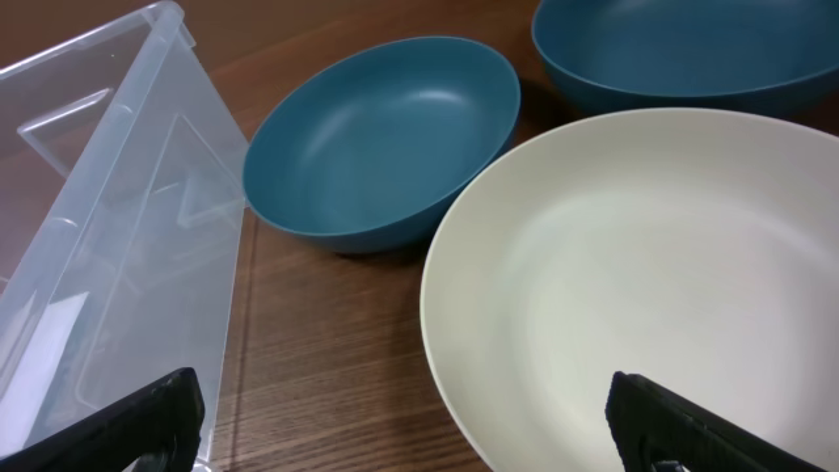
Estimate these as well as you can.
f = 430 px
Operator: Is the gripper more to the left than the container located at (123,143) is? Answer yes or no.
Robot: No.
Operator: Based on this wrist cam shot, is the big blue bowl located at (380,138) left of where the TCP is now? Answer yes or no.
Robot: Yes.
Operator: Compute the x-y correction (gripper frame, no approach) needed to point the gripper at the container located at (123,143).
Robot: It's 143 millimeters left and 26 millimeters up in the gripper's frame.
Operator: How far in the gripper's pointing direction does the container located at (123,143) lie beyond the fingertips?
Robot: Approx. 132 millimeters.
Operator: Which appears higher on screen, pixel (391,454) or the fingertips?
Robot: In the photo, the fingertips appear higher than pixel (391,454).
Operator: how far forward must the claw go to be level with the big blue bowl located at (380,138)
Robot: 280 millimeters or so.
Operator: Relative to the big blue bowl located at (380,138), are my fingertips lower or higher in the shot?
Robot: In the shot, the fingertips appear lower than the big blue bowl located at (380,138).
